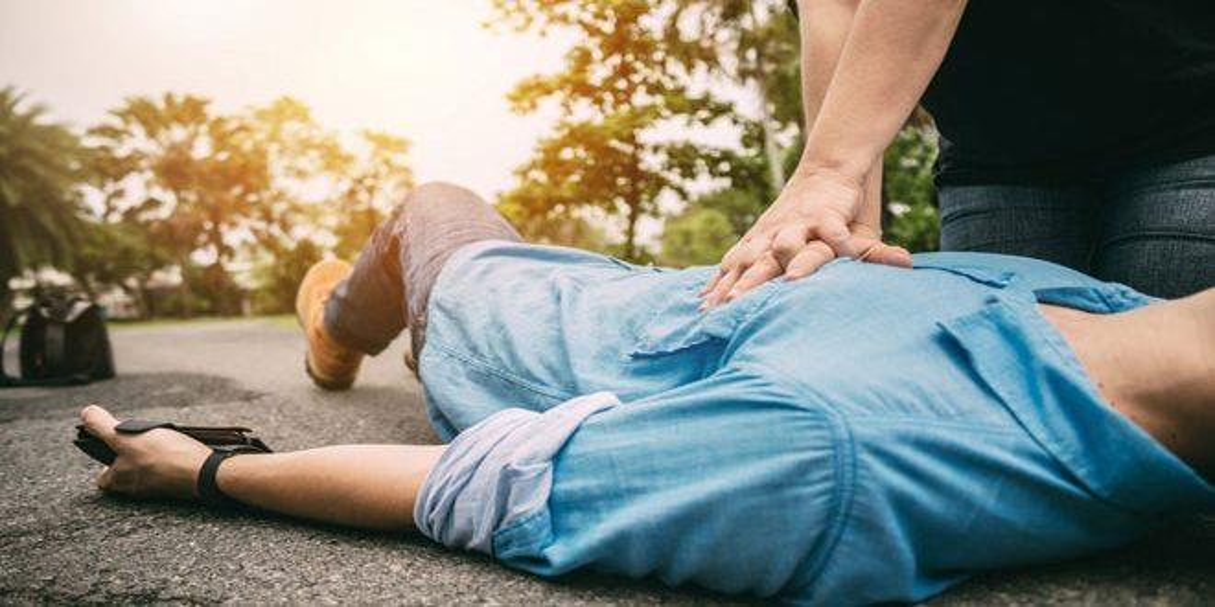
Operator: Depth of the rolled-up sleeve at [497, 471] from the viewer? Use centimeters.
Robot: 64.0 centimeters
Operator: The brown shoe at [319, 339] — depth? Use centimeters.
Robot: 147.3 centimeters
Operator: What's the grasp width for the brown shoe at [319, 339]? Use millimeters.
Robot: 100 millimeters
